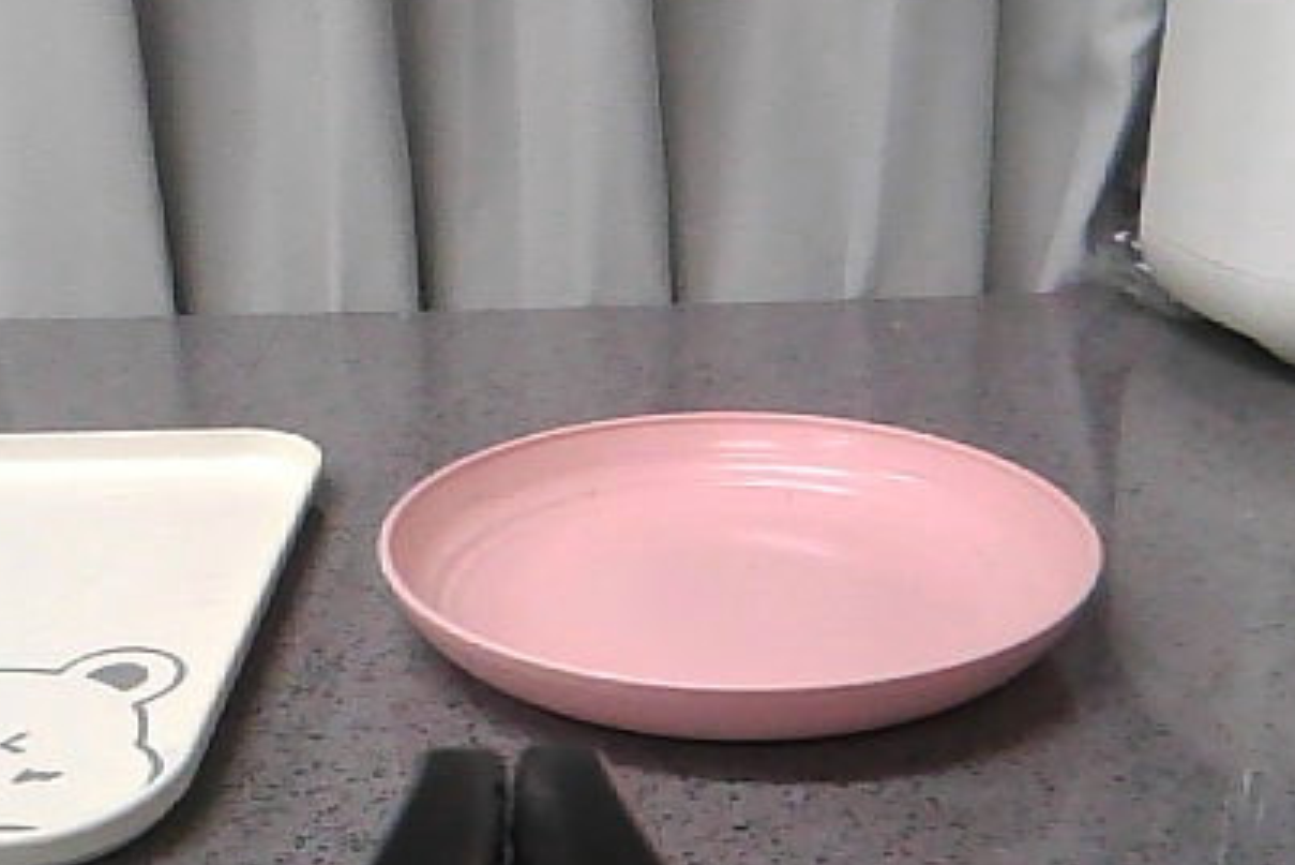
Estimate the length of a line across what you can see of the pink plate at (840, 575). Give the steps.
True size ≈ 18.8 cm
Edges: (387, 575), (1097, 575)
Size in pixels = 1097 - 387 = 710 px
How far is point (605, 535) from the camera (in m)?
0.501
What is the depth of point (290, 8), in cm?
77.5
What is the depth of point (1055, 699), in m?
0.408
